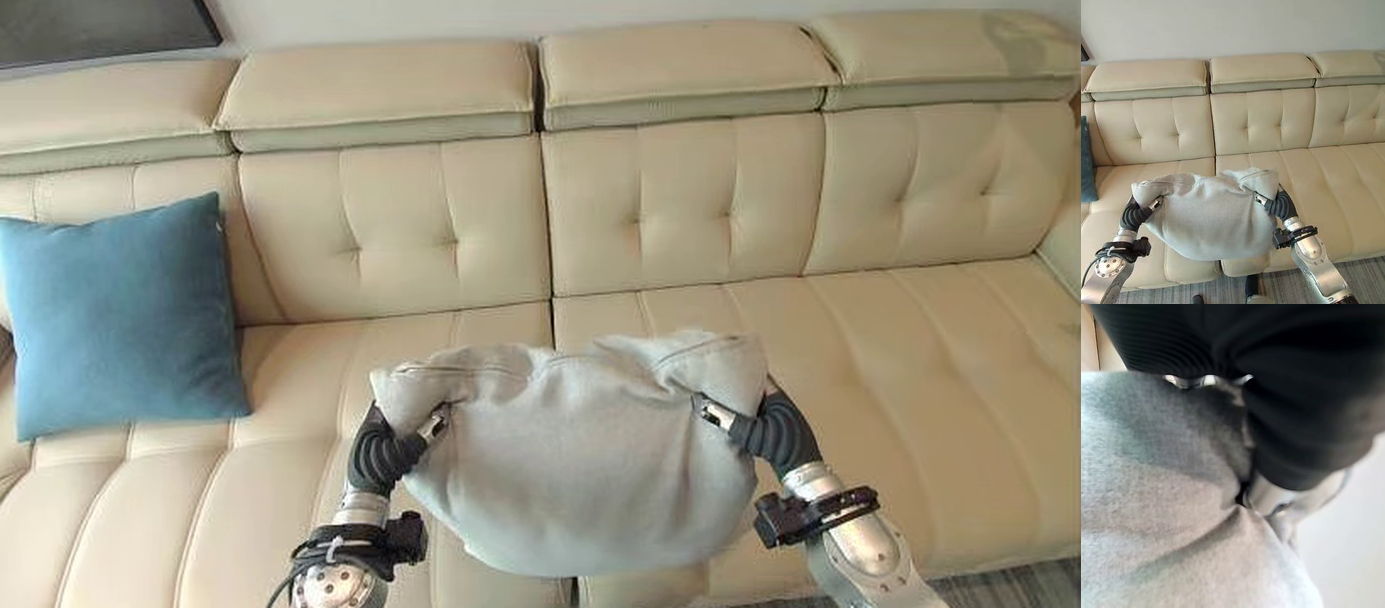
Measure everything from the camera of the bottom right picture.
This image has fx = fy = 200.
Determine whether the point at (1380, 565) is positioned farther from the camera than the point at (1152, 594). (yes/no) Yes.
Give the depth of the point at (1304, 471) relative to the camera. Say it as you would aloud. Seven centimetres.
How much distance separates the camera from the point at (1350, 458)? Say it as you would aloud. Seven centimetres.
